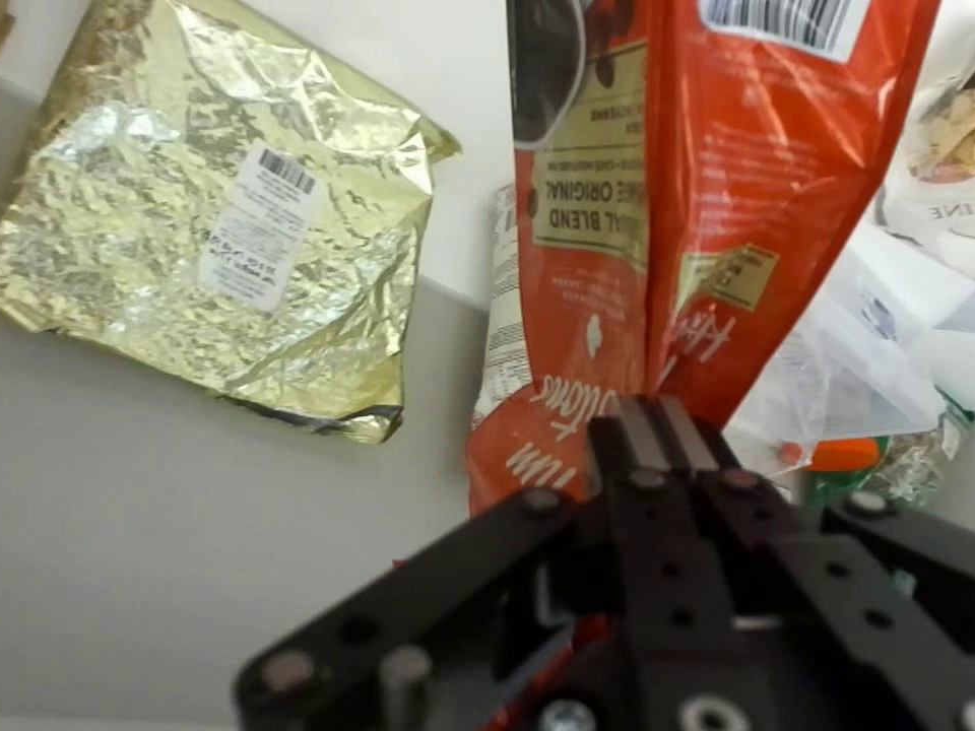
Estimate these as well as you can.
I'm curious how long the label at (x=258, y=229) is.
11.0 centimeters
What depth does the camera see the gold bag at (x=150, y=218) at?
46.4 centimeters
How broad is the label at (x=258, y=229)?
5.5 centimeters
